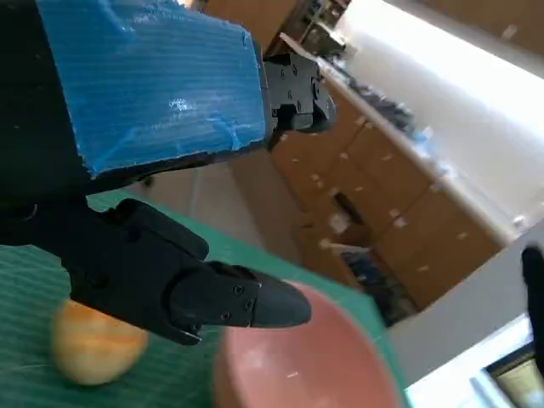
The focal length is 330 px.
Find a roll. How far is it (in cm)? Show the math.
Pixel: (96, 342)
Endpoints: (51, 332), (132, 365)
Size in pixels = sqrt((132 - 51)^2 + (365 - 332)^2) = 87 px
Actual size: about 7.0 cm
Distance = focal length * actual size / size in pixels = 330 * 7.0 / 87 = 26.6 cm
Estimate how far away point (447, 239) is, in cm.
162.5
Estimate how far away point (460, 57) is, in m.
2.103
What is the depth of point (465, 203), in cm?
159.1
